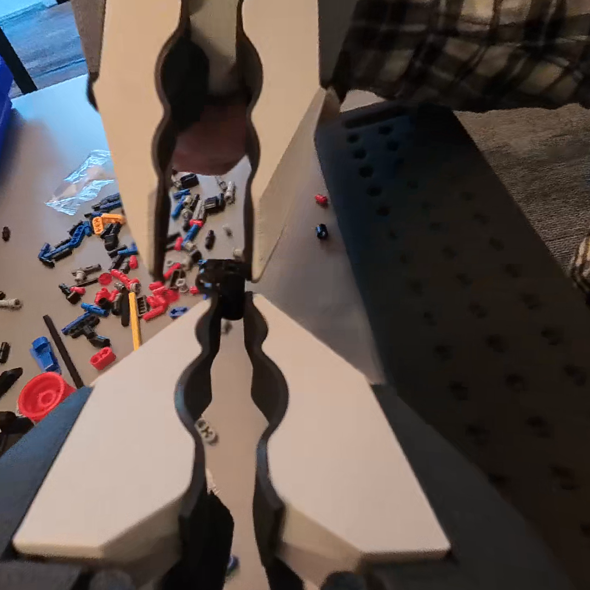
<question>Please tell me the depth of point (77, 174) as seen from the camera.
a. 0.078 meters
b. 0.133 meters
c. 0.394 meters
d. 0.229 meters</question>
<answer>c</answer>
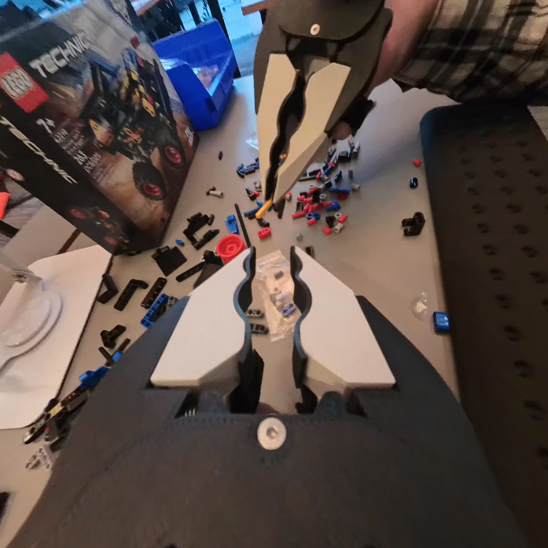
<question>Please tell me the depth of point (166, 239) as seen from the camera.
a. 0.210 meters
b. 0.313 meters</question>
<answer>b</answer>
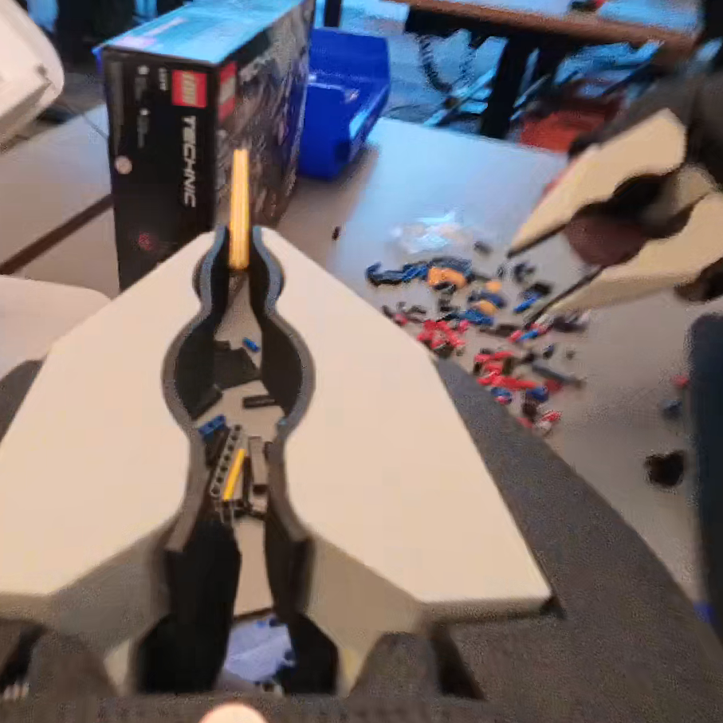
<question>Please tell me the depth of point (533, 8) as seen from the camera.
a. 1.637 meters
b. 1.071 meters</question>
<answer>a</answer>
